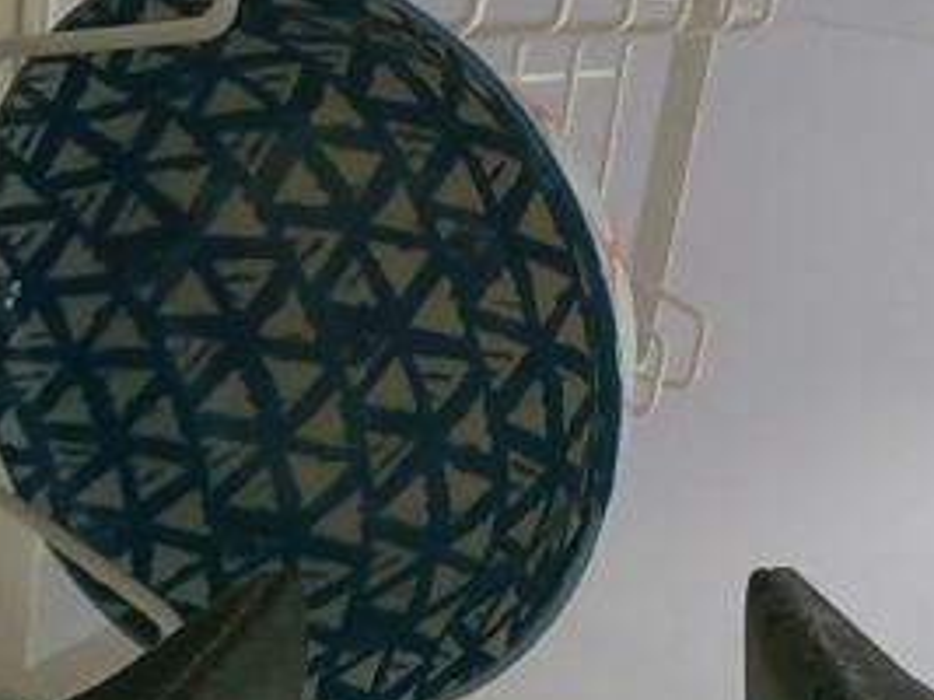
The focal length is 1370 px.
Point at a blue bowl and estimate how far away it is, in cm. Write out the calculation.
Position in the image: (180, 376)
Edges: (8, 93), (596, 534)
Span in pixels = √((596 − 8)² + (534 − 93)²) = 735 px
Actual span ≈ 11.2 cm
Depth = focal length × actual span ÷ span in pixels = 1370 × 11.2 ÷ 735 = 20.9 cm
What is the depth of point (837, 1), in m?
0.765
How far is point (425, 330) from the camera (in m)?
0.205
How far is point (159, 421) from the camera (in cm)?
21.8
